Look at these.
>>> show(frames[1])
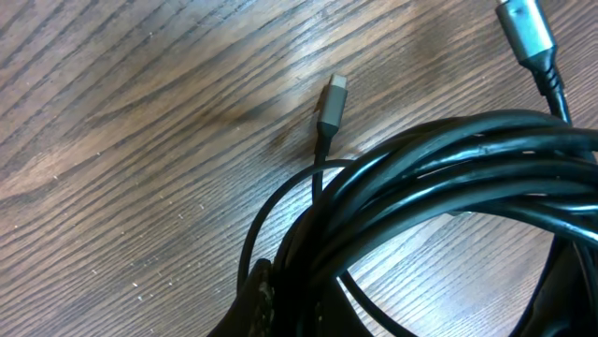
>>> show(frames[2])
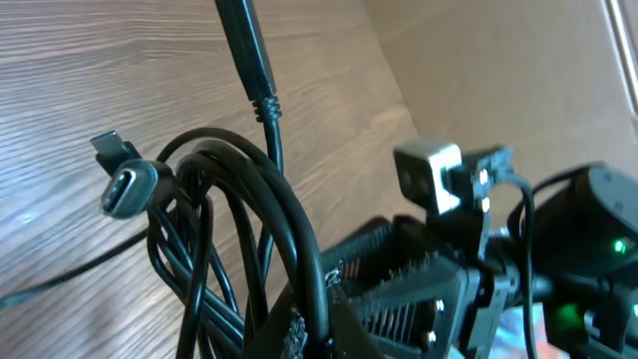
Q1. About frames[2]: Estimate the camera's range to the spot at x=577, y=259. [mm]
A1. 198

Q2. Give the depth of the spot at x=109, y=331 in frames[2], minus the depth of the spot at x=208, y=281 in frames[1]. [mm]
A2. 64

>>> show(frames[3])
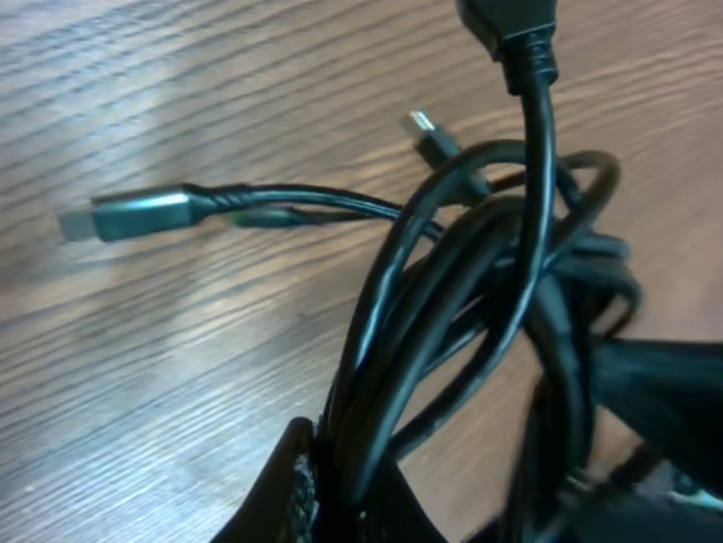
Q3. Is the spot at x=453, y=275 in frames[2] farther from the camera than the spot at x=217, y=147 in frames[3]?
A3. No.

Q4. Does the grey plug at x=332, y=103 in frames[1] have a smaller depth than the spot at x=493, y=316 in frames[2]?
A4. Yes.

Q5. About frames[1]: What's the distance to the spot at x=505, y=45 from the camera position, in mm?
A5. 167

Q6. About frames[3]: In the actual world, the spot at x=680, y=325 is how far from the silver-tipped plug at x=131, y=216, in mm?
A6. 530

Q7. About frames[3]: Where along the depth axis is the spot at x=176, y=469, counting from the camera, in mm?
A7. 240

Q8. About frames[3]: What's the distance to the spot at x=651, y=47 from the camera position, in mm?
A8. 404

